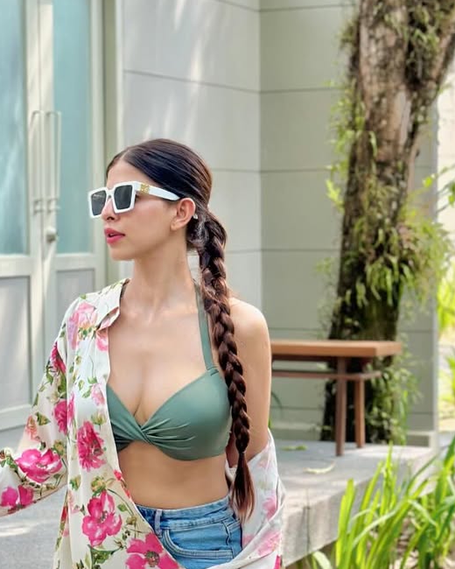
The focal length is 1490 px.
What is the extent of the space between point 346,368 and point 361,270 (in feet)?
2.00

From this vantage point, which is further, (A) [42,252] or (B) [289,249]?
(B) [289,249]

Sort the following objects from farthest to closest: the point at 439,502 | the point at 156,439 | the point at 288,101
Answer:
the point at 288,101
the point at 439,502
the point at 156,439

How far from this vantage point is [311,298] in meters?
9.05

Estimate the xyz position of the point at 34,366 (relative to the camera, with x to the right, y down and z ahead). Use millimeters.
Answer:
(-929, 394, 7135)

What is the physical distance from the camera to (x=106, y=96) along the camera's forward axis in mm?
7748

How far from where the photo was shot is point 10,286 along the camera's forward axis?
22.8 ft

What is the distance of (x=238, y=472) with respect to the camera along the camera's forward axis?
290 centimetres

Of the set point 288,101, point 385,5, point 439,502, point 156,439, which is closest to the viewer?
point 156,439

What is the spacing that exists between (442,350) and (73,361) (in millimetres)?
11990

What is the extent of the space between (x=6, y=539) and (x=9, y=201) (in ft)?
6.91

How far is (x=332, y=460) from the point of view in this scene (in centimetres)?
710

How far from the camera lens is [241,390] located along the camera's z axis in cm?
288

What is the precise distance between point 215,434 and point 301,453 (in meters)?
4.56

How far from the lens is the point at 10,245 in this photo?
23.0ft

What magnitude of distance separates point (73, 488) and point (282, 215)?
629 cm

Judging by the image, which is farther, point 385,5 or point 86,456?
point 385,5

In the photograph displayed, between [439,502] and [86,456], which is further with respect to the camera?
[439,502]

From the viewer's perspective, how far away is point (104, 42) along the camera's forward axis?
775 cm

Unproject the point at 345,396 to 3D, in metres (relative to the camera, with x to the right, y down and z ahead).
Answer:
(0.57, 0.55, 7.26)

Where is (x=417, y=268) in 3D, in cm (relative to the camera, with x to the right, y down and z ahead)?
(99, -8, 782)

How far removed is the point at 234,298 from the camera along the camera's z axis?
3055 mm

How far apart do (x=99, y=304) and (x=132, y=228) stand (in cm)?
19
